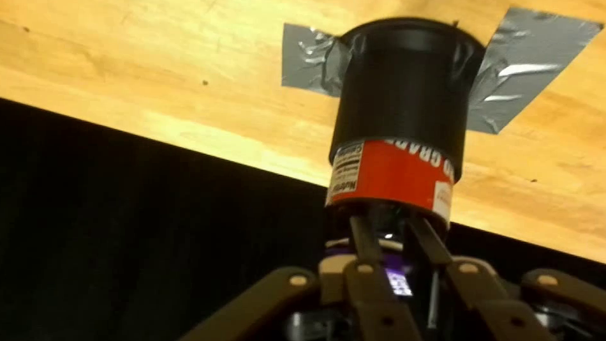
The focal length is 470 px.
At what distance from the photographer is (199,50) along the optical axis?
32.5 centimetres

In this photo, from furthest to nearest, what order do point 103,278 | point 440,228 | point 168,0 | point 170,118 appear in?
point 103,278 → point 170,118 → point 168,0 → point 440,228

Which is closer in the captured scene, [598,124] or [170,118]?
[598,124]

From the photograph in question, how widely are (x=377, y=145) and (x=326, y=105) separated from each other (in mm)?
119

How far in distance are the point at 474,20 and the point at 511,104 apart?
0.282ft

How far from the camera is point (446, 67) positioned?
263 millimetres

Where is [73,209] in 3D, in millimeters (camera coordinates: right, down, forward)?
(-290, 50, 591)

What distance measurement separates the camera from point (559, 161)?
0.369m

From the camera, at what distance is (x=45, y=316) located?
53.7cm

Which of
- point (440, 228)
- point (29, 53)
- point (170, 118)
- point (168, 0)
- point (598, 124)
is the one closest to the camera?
point (440, 228)

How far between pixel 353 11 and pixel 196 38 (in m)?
0.111

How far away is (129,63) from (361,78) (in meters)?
0.191

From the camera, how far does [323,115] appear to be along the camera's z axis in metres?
0.377

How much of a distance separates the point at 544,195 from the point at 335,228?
0.274 meters

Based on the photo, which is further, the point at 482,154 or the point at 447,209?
the point at 482,154

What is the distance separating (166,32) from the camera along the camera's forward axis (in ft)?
1.031

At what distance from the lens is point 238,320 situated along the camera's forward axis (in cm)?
10.3

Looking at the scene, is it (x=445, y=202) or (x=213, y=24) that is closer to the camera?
(x=445, y=202)

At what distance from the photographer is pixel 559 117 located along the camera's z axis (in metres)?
0.315

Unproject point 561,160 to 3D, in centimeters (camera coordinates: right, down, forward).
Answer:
(20.2, -0.8, 36.6)

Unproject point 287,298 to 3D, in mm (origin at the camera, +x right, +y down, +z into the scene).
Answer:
(-4, 31, 112)

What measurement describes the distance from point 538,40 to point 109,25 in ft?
0.875

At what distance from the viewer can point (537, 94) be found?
29.7cm
